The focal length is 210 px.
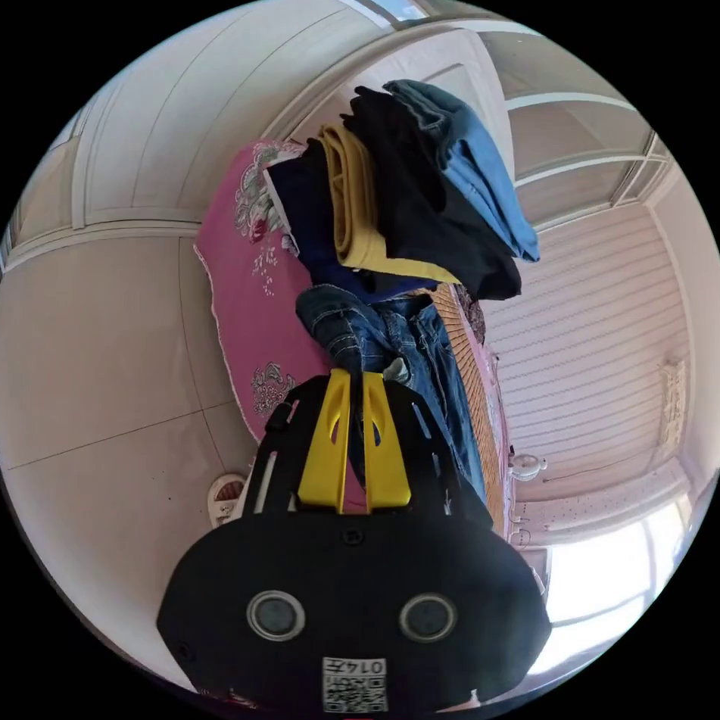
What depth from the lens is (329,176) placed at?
226mm

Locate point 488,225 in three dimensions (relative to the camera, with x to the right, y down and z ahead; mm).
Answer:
(170, -179, 220)

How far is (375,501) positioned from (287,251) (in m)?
0.336

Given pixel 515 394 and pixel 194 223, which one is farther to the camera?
pixel 515 394

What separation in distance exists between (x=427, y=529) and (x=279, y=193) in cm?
37.7

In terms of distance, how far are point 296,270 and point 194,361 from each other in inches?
23.26

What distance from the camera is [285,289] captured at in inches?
12.10

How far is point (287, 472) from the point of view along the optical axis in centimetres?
6.5

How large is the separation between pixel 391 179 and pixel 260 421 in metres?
0.485

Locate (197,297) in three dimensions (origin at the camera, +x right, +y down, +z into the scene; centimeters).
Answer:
(-62.1, -24.6, 65.6)

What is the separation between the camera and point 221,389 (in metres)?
0.658

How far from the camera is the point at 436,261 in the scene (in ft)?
0.668

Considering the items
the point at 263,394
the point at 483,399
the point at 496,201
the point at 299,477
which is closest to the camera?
the point at 299,477

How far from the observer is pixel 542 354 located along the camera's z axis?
186.5 cm

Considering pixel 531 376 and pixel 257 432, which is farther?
pixel 531 376

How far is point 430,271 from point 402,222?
0.150 m

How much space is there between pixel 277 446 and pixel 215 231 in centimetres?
64.8

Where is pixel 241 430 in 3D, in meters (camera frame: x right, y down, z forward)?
(-0.427, 0.250, 0.674)

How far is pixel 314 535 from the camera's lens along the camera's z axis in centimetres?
4.3

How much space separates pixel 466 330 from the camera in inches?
44.47

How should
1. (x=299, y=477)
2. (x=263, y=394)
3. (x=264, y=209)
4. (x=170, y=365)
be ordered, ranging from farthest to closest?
(x=170, y=365) → (x=263, y=394) → (x=264, y=209) → (x=299, y=477)

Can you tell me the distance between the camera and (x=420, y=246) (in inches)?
7.06

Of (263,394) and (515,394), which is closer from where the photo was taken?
(263,394)
